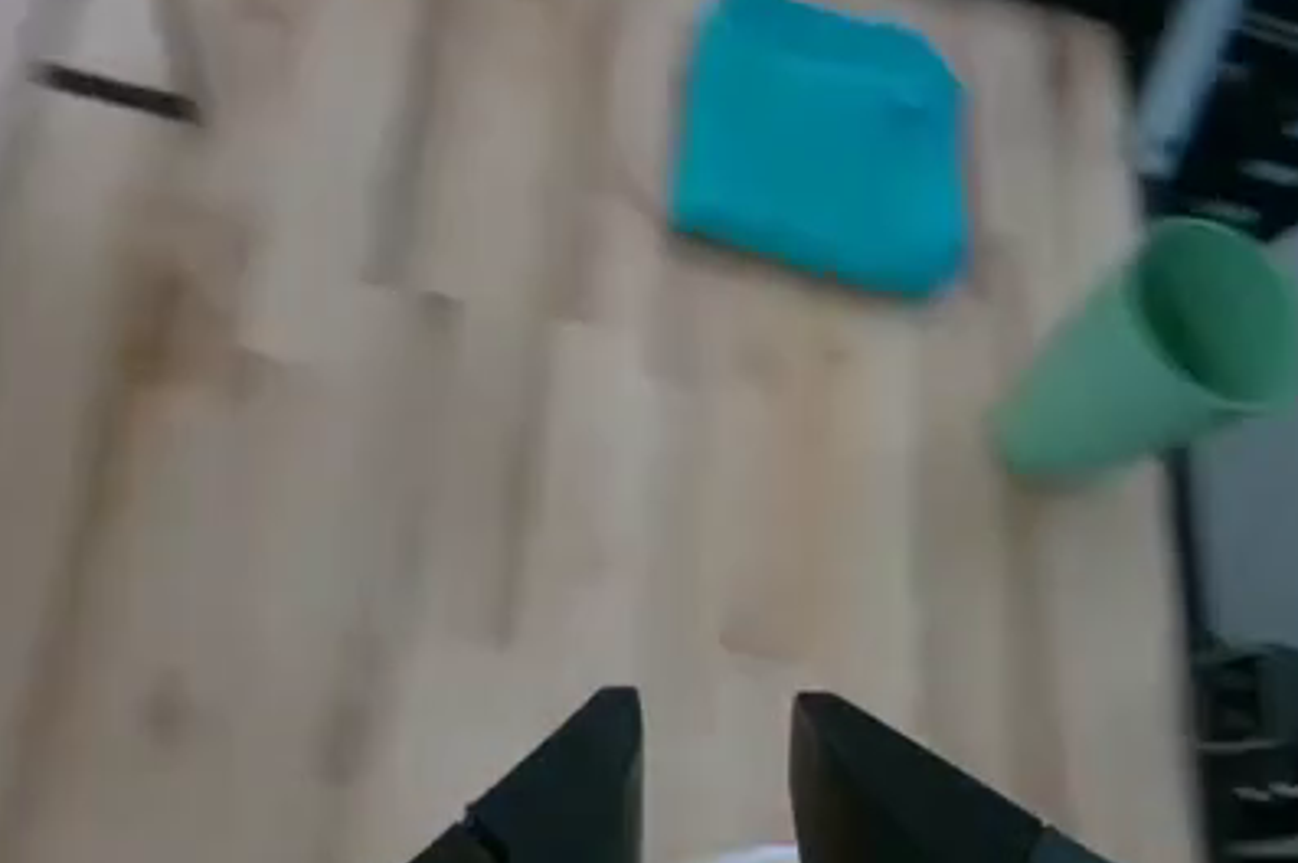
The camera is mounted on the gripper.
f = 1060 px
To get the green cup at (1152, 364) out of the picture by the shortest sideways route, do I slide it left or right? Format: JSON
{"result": "right"}
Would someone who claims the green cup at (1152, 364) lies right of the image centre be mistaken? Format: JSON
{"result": "no"}
